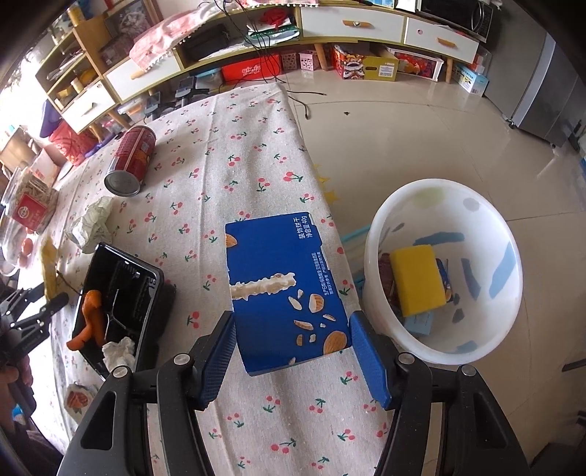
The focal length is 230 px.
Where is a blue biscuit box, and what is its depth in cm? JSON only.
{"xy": [289, 314], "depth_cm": 11.3}
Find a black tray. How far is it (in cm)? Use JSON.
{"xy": [137, 294], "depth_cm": 17.0}
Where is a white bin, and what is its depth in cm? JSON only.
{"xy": [442, 214], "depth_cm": 23.2}
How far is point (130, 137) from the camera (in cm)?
19.4
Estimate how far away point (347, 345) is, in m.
0.11
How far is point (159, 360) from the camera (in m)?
0.15
